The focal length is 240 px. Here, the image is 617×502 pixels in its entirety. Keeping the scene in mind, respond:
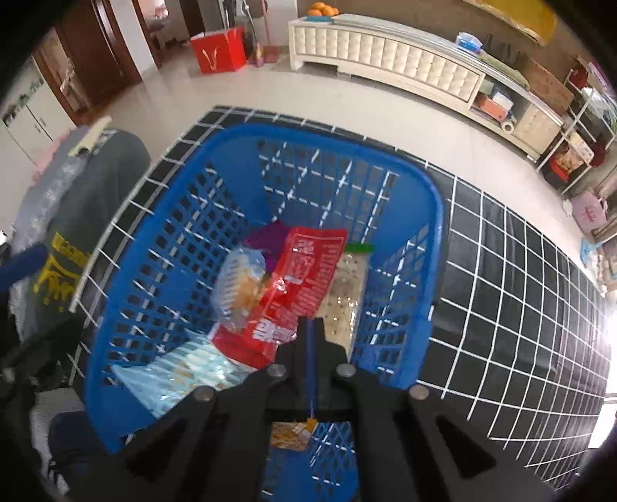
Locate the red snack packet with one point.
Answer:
(304, 286)

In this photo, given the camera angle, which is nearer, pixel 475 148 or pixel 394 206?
pixel 394 206

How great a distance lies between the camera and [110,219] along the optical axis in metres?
0.44

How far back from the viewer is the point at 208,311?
0.21m

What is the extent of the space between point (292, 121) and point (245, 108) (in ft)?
0.35

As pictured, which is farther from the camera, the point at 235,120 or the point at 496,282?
the point at 235,120

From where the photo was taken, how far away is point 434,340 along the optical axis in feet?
0.69

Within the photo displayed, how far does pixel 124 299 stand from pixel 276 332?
0.10m

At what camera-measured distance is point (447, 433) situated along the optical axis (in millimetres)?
46

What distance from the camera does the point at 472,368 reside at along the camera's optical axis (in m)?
0.20

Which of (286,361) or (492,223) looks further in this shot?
(492,223)

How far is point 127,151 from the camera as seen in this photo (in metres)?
0.42

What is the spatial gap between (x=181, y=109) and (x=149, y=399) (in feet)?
5.12

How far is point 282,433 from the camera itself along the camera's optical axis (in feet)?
0.53

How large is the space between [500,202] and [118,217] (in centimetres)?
59.9

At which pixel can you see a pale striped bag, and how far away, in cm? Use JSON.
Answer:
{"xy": [239, 286], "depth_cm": 18.1}

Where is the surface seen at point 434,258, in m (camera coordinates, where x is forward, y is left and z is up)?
(0.114, -0.066, 0.002)

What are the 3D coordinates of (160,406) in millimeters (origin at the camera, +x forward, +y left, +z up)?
(103, 91, -88)

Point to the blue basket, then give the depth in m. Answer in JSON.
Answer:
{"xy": [435, 216], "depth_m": 0.123}

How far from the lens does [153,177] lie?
0.30 m

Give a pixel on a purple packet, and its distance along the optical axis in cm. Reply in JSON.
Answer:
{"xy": [268, 235], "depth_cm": 22.1}

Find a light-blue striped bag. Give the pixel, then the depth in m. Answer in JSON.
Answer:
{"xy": [181, 371], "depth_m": 0.127}
